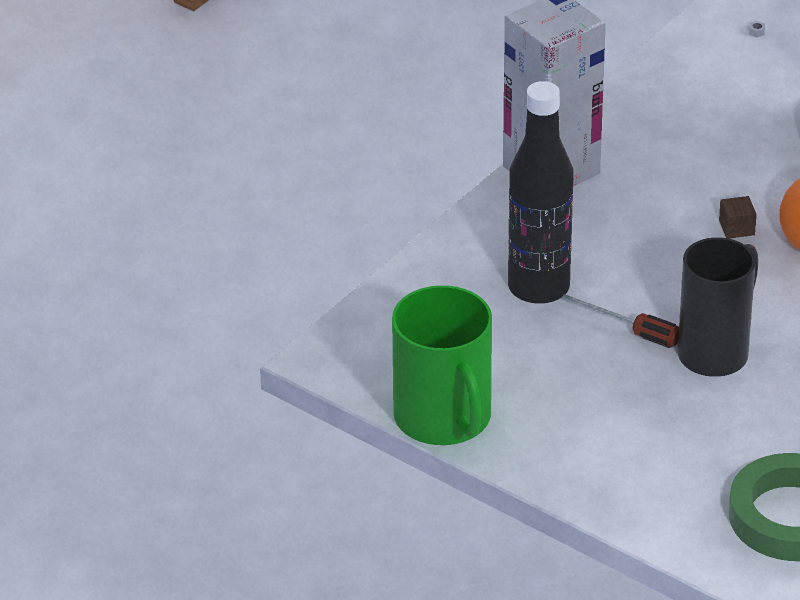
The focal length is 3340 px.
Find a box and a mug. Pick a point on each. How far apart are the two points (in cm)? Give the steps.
Box: pixel (564, 62), depth ≈ 321.8 cm
Mug: pixel (716, 305), depth ≈ 305.4 cm
Difference in the image plane ≈ 26.8 cm
Depth difference = 321.8 − 305.4 = 16.4 cm
Straight-line distance = √(difference in the image plane² + depth difference²) = √(26.8² + 16.4²) = 31.4 cm
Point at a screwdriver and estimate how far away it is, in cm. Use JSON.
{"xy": [642, 325], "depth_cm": 313.8}
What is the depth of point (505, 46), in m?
3.26
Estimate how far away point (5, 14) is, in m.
5.16
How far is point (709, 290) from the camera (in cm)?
304.5
